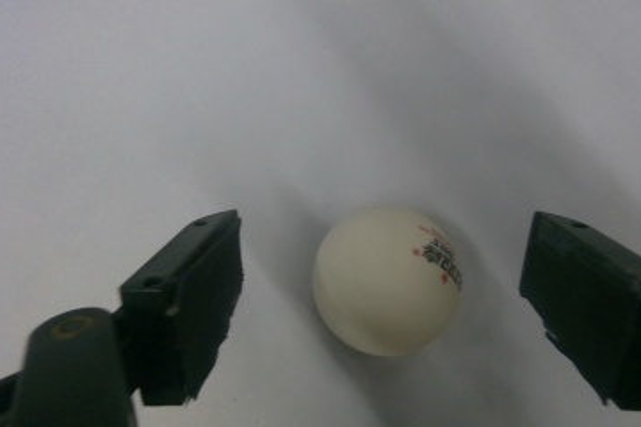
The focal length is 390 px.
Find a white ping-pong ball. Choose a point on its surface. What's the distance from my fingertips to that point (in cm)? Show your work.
Where the fingertips would meet: pixel (373, 235), depth ≈ 11.2 cm
White ping-pong ball: pixel (387, 280), depth ≈ 9.1 cm
Forward = object depth − fingertip depth = 9.1 − 11.2 = -2.1 cm
Right of the fingertips ≈ 0.2 cm
Down from the fingertips ≈ 0.9 cm
Total distance = √(forward² + right² + down²) = √((-2.1)² + 0.2² + 0.9²) = 2.3 cm
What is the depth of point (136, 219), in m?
0.13
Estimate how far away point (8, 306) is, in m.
0.13
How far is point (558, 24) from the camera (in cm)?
13.5
